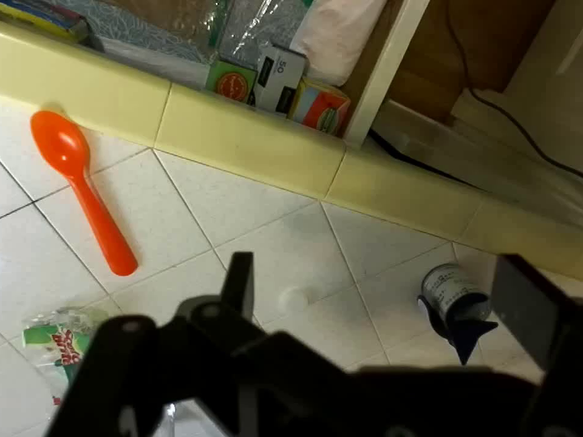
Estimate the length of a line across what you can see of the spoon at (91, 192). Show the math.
Actual size: about 15.3 cm
Edge pixels: (41, 110), (136, 267)
Apparent size = sqrt((136 - 41)^2 + (267 - 110)^2) = 184 px
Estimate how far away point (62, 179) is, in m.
0.36
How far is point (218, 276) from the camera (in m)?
0.43
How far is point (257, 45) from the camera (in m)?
0.52
